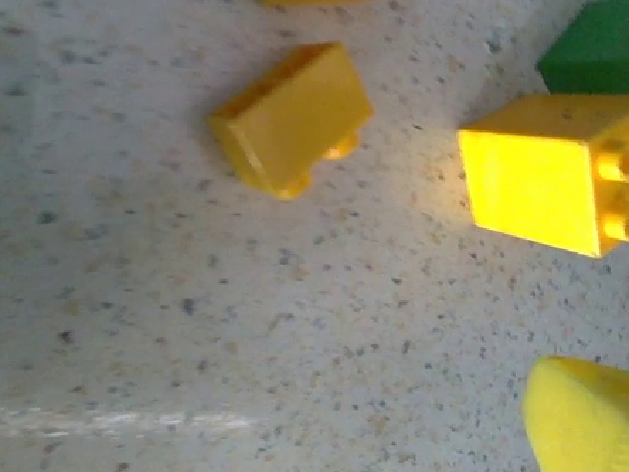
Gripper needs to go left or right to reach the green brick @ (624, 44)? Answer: Right
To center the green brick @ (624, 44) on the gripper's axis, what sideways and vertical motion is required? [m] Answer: Right 0.104 m and up 0.037 m
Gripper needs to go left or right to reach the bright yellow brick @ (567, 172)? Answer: Right
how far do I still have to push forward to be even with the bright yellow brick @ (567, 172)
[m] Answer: 0.055 m
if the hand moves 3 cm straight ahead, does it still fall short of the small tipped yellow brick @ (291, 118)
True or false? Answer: True
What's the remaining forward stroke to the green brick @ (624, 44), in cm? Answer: 8.9 cm
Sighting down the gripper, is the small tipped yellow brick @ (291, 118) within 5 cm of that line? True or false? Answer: True
